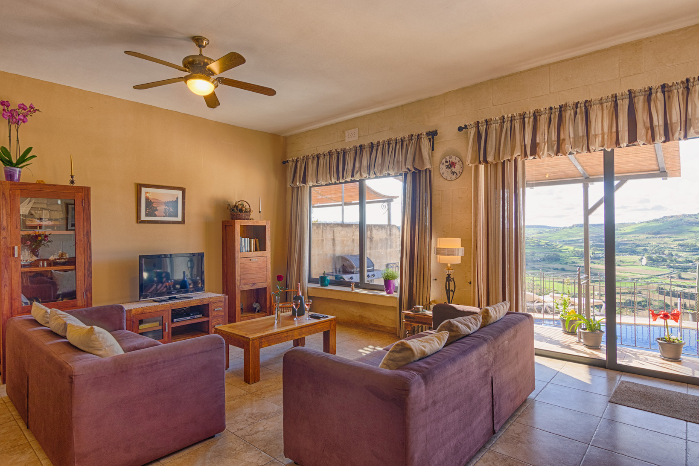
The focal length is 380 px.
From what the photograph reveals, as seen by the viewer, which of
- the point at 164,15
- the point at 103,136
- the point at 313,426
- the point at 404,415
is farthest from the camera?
the point at 103,136

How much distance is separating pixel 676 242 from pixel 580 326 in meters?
1.21

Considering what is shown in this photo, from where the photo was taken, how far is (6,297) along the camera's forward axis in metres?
3.34

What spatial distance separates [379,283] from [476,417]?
322 centimetres

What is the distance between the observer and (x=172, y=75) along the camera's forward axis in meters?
3.91

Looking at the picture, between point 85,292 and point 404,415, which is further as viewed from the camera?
point 85,292

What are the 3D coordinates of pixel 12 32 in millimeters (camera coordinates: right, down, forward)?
(-2715, -1615, 3047)

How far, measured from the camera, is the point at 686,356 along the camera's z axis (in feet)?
11.2

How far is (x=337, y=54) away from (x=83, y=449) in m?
3.41

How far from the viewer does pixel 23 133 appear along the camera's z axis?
3834 mm

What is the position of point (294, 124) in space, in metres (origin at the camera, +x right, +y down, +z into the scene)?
(-0.83, -1.65, 5.75)

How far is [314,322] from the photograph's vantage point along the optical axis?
3.74 m

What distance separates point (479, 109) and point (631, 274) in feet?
7.22

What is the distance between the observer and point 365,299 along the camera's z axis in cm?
515

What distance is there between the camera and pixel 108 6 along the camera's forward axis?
2.71 m

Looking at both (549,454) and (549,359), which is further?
(549,359)

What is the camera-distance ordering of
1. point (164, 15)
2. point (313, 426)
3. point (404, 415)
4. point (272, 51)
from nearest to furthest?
point (404, 415) → point (313, 426) → point (164, 15) → point (272, 51)

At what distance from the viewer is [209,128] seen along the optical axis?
17.6ft

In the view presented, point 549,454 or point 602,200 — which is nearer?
point 549,454

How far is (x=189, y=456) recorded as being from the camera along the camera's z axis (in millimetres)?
2219

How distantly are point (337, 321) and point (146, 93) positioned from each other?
12.8 ft

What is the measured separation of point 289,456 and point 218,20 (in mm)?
3067

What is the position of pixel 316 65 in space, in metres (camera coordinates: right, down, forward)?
(-0.33, -1.65, 3.74)
